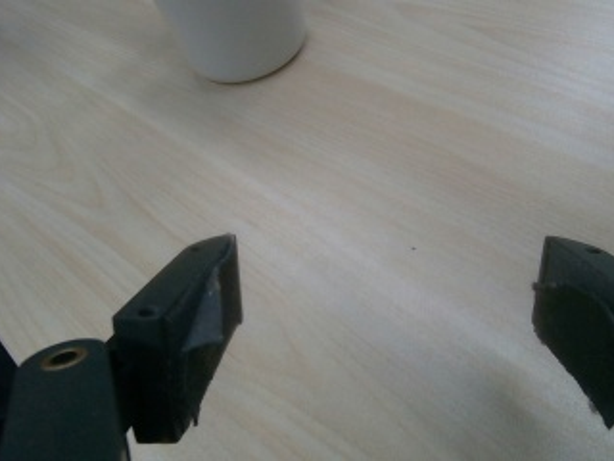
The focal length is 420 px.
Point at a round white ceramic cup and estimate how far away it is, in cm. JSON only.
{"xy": [233, 31], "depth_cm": 20.7}
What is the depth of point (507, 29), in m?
0.223
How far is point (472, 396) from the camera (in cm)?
12.7
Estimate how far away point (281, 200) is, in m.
0.181
